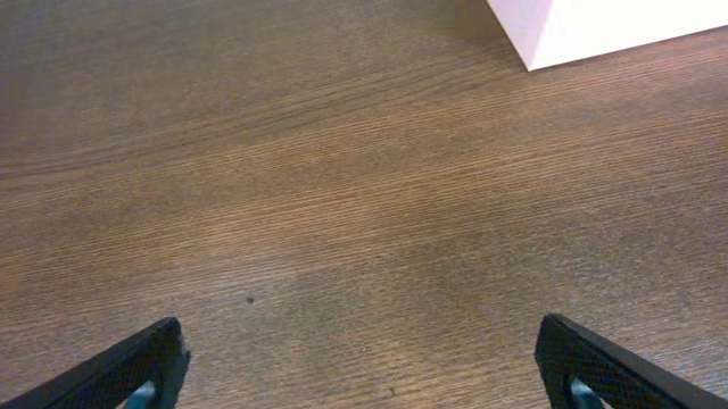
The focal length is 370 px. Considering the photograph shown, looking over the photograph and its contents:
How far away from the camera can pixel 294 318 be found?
18.8 centimetres

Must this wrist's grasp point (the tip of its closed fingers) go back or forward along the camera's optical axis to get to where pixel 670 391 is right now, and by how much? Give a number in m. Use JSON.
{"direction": "back", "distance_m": 0.037}

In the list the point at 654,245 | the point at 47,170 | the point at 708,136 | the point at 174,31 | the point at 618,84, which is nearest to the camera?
the point at 654,245

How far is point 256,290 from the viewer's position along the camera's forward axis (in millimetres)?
197

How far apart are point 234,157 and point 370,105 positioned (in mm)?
97

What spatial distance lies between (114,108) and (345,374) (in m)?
0.267

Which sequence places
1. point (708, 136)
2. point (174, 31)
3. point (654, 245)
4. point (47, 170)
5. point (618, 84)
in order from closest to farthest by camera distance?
point (654, 245), point (708, 136), point (618, 84), point (47, 170), point (174, 31)

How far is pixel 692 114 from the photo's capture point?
21.4 centimetres

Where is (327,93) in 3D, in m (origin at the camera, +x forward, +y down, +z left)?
(0.262, -0.079, 0.027)

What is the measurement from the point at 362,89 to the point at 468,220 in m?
0.122

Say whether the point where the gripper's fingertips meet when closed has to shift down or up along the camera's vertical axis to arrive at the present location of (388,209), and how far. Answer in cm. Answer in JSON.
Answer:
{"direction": "up", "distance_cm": 3.1}

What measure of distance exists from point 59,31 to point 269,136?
0.907ft

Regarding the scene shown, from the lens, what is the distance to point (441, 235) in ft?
0.652

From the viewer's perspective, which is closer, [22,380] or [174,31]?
[22,380]

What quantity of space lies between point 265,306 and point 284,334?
0.019m

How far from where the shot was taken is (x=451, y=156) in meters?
0.222

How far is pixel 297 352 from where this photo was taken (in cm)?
17.9

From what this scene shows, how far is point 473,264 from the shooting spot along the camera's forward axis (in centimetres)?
18.9

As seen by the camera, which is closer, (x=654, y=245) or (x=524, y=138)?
(x=654, y=245)

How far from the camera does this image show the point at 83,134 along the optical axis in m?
0.275

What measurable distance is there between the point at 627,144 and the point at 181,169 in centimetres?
27.5

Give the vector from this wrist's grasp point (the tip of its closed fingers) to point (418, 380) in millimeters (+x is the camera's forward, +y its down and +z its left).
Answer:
(71, 45, -25)

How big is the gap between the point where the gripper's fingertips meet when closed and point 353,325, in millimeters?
90

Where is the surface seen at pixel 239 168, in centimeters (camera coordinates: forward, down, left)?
(23.9, -2.4, 8.1)

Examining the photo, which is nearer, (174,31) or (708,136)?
(708,136)

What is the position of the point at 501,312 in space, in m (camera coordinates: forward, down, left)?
(0.176, 0.051, -0.065)

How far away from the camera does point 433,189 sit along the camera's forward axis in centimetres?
21.3
